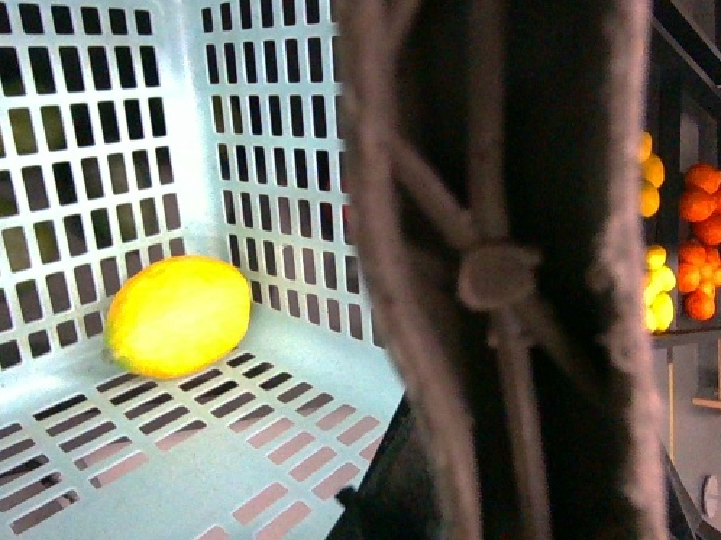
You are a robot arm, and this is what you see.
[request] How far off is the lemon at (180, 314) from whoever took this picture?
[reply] around 29.9 cm
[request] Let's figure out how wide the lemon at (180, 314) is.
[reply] around 7.5 cm
